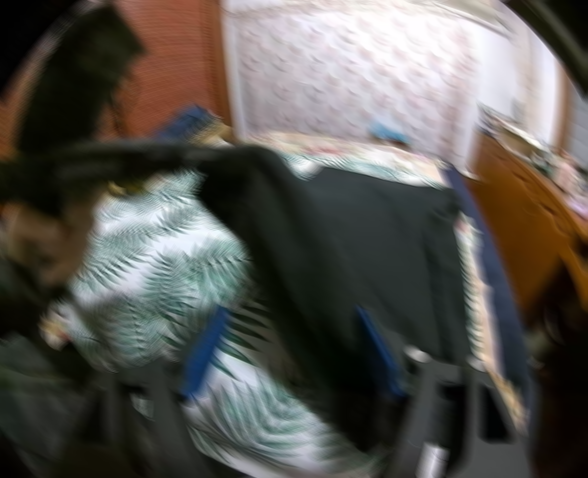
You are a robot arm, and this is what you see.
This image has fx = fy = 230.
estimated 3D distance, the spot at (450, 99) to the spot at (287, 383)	2.18 meters.
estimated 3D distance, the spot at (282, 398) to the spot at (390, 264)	0.14 meters.
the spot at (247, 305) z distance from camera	0.18 meters.
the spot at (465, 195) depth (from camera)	0.85 meters.
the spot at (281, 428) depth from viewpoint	0.11 meters.
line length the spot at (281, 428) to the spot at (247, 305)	0.10 meters.
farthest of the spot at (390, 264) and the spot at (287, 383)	The spot at (390, 264).
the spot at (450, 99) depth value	1.29 meters.
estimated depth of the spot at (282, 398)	0.12 meters.
